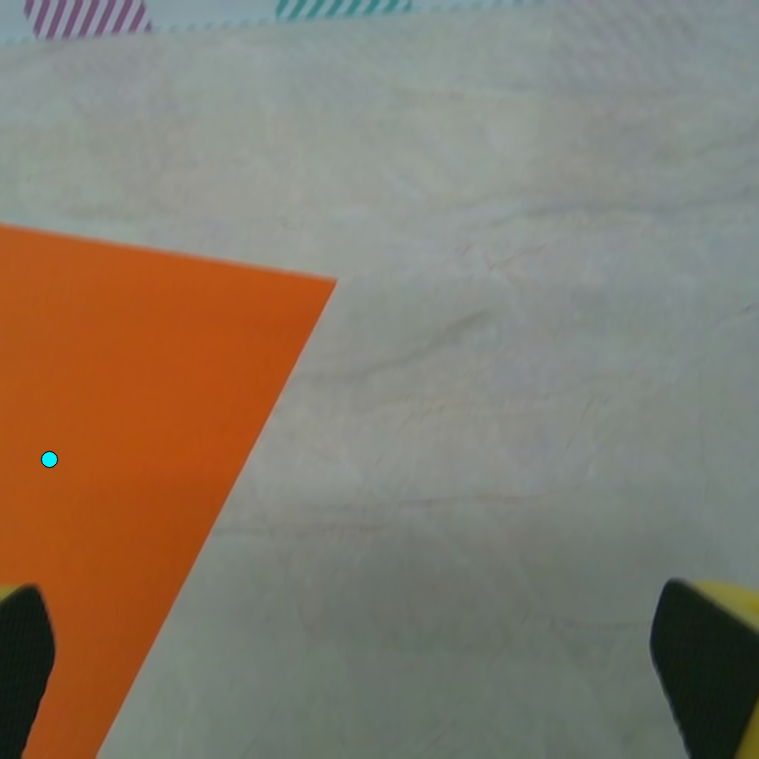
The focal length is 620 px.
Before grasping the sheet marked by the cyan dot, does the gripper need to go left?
yes
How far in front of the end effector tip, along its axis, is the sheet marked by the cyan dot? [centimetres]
9.8
